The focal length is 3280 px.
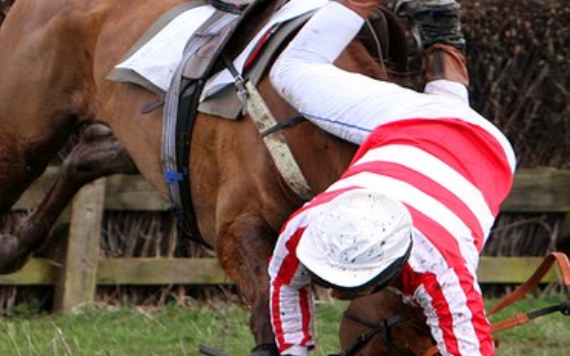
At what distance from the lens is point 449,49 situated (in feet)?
43.8

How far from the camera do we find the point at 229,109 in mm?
12717

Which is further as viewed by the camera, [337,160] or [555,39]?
[555,39]

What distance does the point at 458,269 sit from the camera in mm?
10656

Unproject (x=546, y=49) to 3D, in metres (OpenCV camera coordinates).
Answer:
(1.61, -0.79, 20.20)

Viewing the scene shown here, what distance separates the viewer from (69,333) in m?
18.0

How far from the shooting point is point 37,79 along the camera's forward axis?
15118 millimetres

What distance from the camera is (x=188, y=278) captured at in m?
19.4

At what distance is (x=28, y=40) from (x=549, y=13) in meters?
5.69

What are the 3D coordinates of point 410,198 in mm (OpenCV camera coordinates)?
(415, 68, 10815)

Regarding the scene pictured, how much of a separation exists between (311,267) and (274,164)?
7.27ft

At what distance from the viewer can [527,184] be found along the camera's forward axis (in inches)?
791

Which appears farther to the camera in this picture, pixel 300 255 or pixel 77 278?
pixel 77 278

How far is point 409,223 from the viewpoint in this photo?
10144 mm

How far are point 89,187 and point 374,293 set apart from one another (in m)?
7.65

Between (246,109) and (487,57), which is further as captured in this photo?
(487,57)

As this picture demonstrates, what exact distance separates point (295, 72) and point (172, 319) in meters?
6.87

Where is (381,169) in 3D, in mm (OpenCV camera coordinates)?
(326, -28, 11043)

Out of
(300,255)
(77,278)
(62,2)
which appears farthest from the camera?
(77,278)

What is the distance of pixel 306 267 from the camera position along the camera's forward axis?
33.6 feet

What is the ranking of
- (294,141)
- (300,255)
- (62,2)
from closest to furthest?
(300,255), (294,141), (62,2)

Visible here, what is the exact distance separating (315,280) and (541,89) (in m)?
10.2

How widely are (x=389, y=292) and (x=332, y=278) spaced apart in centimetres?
156
